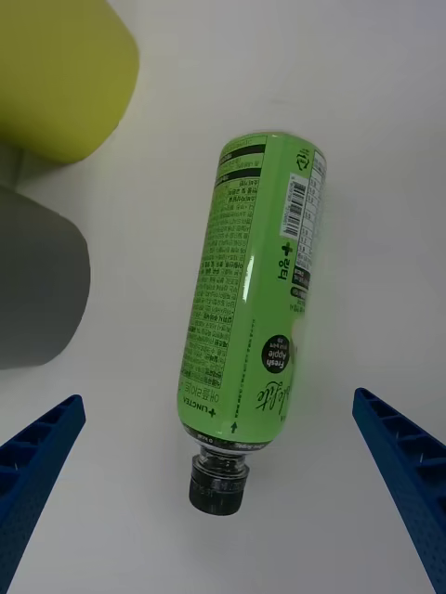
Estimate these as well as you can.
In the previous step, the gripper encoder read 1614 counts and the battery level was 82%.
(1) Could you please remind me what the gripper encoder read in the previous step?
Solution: The gripper encoder read 1614 counts.
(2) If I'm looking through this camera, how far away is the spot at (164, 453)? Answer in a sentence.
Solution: The camera depth at the spot at (164, 453) is 26 cm.
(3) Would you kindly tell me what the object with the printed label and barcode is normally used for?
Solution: Holding a drink
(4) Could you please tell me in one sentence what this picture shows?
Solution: A green-labelled bottle with a dark cap lies on a pale surface between two blue gripper fingers, with a yellow and a grey rounded object partly visible at the left.
